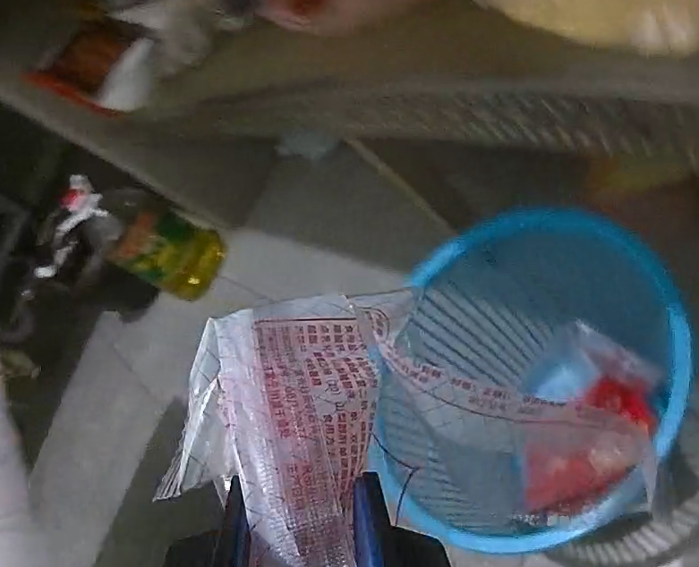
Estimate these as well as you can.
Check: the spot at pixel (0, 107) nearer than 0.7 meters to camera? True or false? False
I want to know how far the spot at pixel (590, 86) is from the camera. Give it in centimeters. 22.8 centimeters
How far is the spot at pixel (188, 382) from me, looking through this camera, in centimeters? 102.5 centimeters
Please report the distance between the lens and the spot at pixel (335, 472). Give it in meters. 0.101 meters
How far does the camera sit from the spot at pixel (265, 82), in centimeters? 46.9 centimeters
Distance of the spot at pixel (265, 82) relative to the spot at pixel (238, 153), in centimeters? 66.8 centimeters
